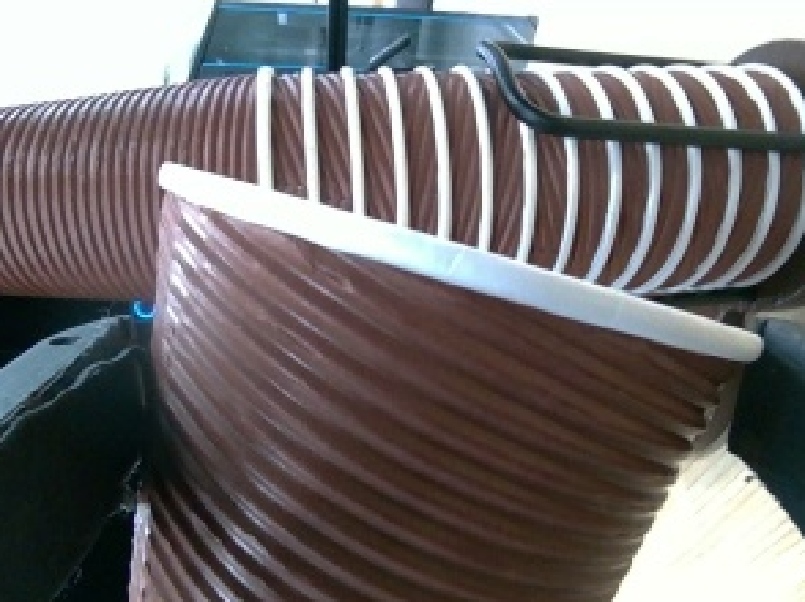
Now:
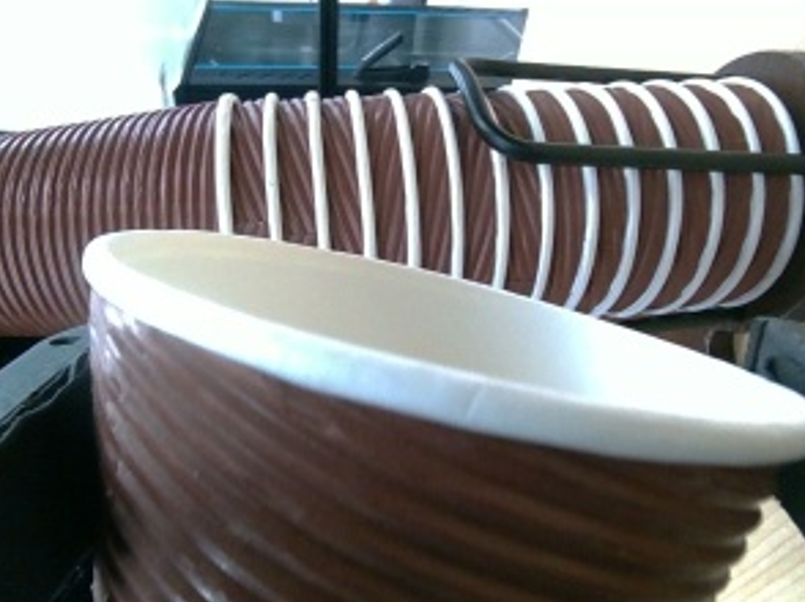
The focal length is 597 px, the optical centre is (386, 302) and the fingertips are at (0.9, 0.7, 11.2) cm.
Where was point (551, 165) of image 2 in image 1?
[577, 139]
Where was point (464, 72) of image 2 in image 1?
[494, 52]
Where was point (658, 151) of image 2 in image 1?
[679, 128]
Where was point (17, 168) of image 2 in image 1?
[66, 130]
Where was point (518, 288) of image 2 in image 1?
[541, 260]
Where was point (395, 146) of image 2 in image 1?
[429, 118]
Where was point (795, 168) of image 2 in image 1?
out of view
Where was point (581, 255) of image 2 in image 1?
[604, 228]
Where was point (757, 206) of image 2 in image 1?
[772, 184]
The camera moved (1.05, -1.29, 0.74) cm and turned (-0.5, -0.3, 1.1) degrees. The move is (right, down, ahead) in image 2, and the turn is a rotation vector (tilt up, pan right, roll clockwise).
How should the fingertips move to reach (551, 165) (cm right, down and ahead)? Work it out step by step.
Match in image 1: (577, 139)
Lens distortion: small
Corrected for the turn = (577, 139) rotated by (0.5, 0.3, -1.1) degrees = (578, 129)
Shift in y = 129 − 165 = -36 px
Pixels from centre = 129 − 302 = -173 px
Depth = (focal length × move down − pixels from centre × move ahead) ÷ shift = (597 × (-1.29) − (-173) × 0.74) ÷ (-36) = (-770.13 − (-128.02)) ÷ (-36) = -642.11 ÷ (-36) = 17.8 cm
Right of the camera = (x − centre x) × depth ÷ focal length = (551 − 386) × 17.8 ÷ 597 = 4.9 cm
Down from the camera = (y − centre y) × depth ÷ focal length = (165 − 302) × 17.8 ÷ 597 = -4.1 cm
Offset = (right, down, depth) − fingertips = (4.9, -4.1, 17.8) − (0.9, 0.7, 11.2) = (4.0, -4.8, 6.6) cm
Between the fingers? no
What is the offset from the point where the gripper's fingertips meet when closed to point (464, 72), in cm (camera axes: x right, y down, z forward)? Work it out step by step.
Match in image 1: (494, 52)
Lens distortion: small
Corrected for the turn = (494, 52) rotated by (0.5, 0.3, -1.1) degrees = (493, 44)
Shift in x = 493 − 464 = 29 px
Pixels from centre = 493 − 386 = 107 px
Depth = (focal length × move right − pixels from centre × move ahead) ÷ shift = (597 × 1.05 − 107 × 0.74) ÷ 29 = (626.85 − 79.18) ÷ 29 = 547.67 ÷ 29 = 18.9 cm
Right of the camera = (x − centre x) × depth ÷ focal length = (464 − 386) × 18.9 ÷ 597 = 2.5 cm
Down from the camera = (y − centre y) × depth ÷ focal length = (72 − 302) × 18.9 ÷ 597 = -7.3 cm
Offset = (right, down, depth) − fingertips = (2.5, -7.3, 18.9) − (0.9, 0.7, 11.2) = (1.6, -8.0, 7.7) cm
Between the fingers? no
